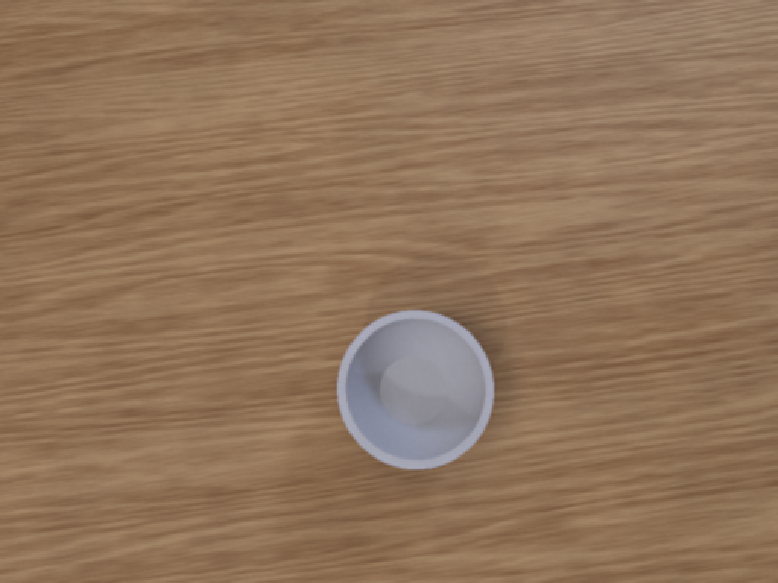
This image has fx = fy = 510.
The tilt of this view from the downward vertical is 14 degrees.
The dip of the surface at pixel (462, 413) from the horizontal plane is 57 degrees.
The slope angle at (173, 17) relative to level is 0 degrees.
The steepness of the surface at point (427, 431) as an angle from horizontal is 50 degrees.
